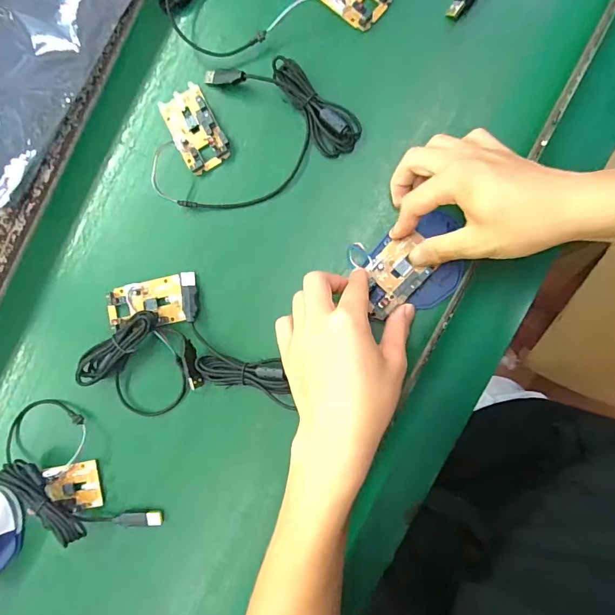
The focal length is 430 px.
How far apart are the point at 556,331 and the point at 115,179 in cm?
51.8

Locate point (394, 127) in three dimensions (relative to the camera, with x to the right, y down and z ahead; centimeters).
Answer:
(7.9, -16.4, 39.2)

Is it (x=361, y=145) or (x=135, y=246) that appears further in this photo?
(x=135, y=246)

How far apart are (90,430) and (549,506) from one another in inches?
17.00

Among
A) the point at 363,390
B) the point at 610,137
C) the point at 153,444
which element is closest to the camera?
the point at 363,390

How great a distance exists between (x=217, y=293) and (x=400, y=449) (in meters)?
0.221

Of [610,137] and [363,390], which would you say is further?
[610,137]

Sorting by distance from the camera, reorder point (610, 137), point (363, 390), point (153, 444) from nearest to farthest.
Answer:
point (363, 390), point (610, 137), point (153, 444)

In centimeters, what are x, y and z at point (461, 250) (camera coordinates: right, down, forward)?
(11.5, -4.2, 32.0)

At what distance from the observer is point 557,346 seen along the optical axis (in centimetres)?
51.3

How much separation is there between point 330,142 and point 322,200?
0.052m

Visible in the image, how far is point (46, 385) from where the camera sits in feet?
1.463

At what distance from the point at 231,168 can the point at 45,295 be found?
23.3 cm

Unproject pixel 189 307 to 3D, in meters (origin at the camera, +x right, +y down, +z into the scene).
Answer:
(-0.111, 0.000, 0.405)

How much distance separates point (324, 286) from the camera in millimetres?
334

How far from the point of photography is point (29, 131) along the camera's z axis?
43.9 cm

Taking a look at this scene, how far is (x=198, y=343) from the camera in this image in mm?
404

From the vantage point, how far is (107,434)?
17.12 inches

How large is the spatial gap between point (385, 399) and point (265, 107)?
29.4cm

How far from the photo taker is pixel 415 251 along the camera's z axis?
1.184ft

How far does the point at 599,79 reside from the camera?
36.2 cm

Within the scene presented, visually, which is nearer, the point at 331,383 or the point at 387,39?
the point at 331,383

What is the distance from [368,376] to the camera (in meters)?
0.290
